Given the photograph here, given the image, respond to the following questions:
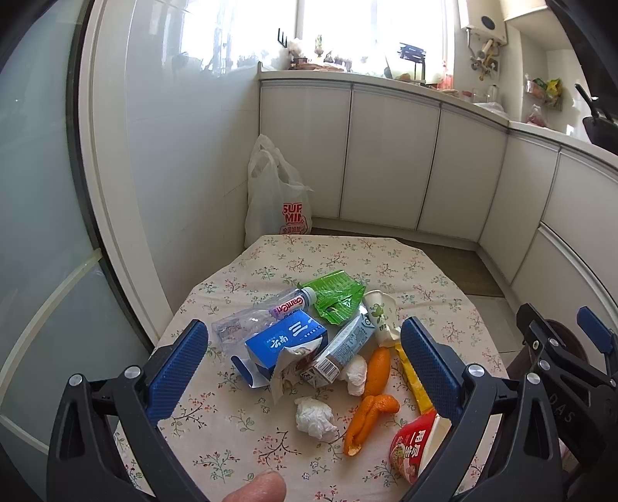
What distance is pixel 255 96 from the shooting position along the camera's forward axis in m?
0.834

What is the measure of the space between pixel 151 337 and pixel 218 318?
12.6cm

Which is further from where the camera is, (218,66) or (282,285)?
(218,66)

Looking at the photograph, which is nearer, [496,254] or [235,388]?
[235,388]

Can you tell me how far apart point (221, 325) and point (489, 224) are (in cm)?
128.7

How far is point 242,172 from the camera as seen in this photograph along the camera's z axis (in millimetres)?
882

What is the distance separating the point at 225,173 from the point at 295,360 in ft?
2.254

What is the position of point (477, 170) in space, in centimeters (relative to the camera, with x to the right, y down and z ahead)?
(83.7, -40.9, 87.1)

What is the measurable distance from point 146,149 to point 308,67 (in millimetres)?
1214

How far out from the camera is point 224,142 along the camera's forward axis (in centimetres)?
70.0

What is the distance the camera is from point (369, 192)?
41.43 inches

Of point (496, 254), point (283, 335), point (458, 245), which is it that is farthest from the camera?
point (458, 245)

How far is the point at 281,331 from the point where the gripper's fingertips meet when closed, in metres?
0.208

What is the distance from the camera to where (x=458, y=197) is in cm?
97.1

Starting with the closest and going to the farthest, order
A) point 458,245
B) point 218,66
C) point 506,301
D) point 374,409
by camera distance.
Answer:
point 374,409
point 218,66
point 506,301
point 458,245

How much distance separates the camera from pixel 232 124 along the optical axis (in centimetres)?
72.0

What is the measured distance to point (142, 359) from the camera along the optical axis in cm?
31.5

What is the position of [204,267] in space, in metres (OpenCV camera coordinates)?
(-0.318, 0.037, 0.716)

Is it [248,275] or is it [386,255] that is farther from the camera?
[386,255]

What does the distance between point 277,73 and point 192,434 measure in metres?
1.161

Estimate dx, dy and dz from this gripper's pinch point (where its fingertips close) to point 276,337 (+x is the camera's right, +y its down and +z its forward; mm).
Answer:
(-38, 79, 184)

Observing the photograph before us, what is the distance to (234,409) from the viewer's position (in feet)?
0.836

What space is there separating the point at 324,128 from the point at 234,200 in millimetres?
492

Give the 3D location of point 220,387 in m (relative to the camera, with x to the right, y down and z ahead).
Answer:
(-0.117, 0.183, 0.280)

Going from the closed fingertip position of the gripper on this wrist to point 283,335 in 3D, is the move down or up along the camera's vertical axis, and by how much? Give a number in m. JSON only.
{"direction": "down", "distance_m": 0.076}

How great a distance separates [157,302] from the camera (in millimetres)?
341

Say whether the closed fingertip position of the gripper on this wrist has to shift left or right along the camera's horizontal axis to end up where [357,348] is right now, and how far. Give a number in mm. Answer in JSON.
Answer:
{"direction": "right", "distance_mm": 72}
